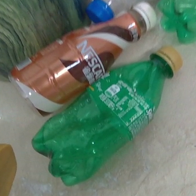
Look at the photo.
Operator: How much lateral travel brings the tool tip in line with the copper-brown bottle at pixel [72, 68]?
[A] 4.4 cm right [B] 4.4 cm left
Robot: B
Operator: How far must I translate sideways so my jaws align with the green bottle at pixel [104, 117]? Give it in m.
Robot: 0.014 m left
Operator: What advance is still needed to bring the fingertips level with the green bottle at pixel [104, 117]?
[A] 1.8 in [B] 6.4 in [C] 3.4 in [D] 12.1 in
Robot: C
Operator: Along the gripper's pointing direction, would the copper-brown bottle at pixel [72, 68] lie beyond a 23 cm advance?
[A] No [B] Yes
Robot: A
